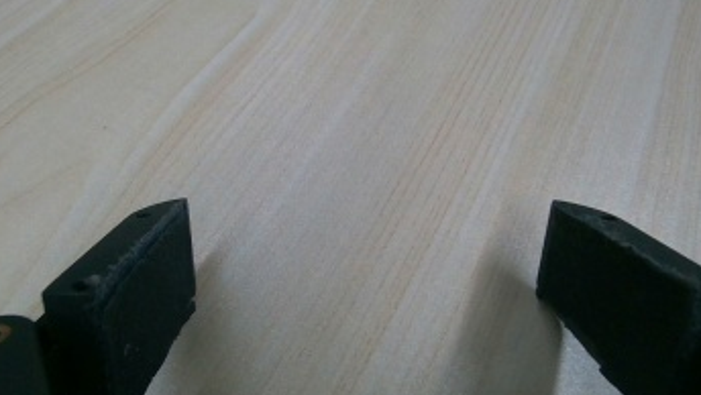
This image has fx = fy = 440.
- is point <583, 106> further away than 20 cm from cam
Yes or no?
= No
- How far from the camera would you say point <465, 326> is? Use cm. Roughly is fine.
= 10
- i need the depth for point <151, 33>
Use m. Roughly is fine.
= 0.14
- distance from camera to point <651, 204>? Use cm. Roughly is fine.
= 12
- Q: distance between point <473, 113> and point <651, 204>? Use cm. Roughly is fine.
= 5
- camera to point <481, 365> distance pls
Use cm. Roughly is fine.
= 10
